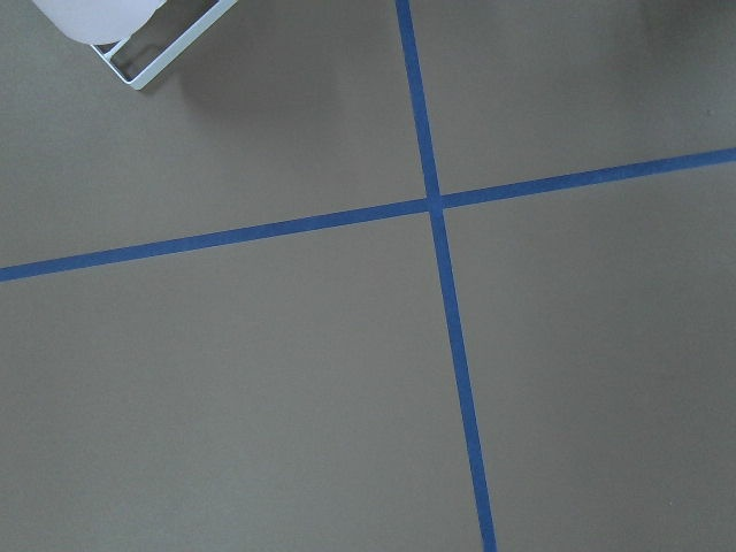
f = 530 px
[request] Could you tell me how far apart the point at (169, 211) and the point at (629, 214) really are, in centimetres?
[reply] 33.7 cm
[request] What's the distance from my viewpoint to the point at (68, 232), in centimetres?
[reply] 40.1 cm
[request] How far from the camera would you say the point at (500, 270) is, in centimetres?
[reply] 39.0 cm
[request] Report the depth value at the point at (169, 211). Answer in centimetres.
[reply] 39.8 cm
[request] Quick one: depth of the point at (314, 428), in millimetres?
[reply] 398 mm
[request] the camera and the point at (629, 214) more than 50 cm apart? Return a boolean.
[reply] false
